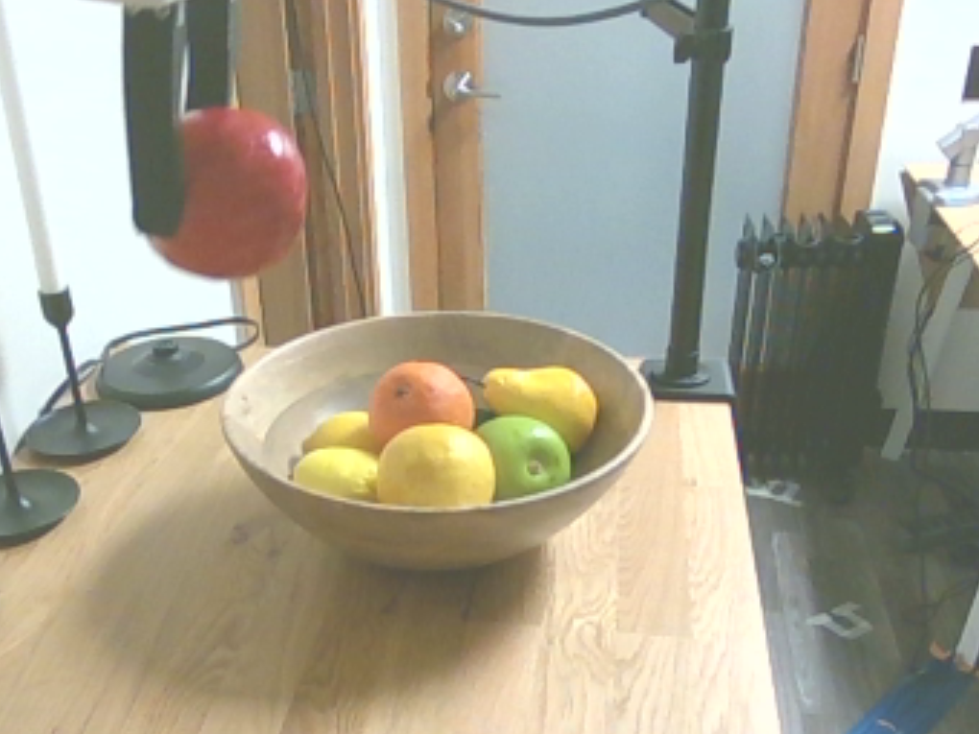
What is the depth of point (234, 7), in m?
0.519
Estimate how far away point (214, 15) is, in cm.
51.2
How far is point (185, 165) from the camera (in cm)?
47.5
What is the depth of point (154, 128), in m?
0.461
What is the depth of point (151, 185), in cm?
47.7
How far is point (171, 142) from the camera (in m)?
0.463
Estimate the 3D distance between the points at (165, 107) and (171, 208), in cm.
4.4
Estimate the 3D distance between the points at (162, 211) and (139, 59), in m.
0.065
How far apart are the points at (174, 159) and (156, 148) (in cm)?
0.8
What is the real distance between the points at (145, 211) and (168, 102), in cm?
5.1
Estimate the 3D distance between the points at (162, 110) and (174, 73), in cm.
1.7
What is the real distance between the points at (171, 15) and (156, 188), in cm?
7.4
